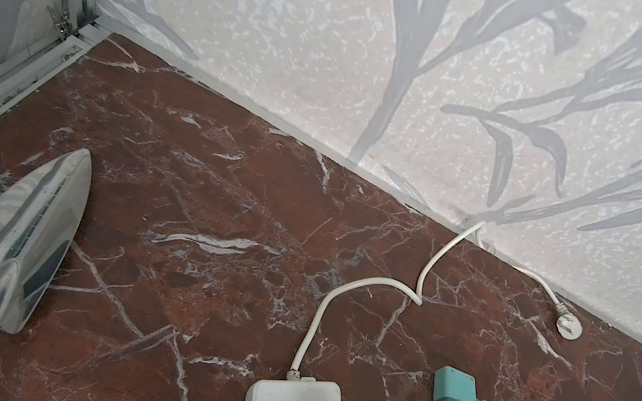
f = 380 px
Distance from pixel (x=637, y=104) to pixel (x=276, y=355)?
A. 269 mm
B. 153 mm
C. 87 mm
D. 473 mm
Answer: D. 473 mm
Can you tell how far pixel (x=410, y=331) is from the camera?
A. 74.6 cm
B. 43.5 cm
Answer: B. 43.5 cm
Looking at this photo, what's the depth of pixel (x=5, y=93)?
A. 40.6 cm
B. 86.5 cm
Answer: A. 40.6 cm
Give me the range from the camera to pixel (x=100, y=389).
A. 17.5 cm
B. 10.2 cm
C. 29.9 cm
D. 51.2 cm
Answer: C. 29.9 cm
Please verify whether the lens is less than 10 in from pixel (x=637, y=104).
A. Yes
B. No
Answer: B. No
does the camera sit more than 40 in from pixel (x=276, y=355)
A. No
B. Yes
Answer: A. No
